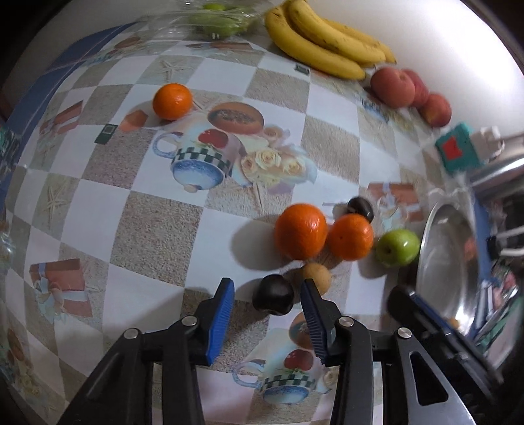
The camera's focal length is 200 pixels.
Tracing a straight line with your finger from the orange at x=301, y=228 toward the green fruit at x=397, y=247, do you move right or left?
Right
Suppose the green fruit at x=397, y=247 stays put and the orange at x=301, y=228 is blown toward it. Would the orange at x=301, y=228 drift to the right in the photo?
Yes
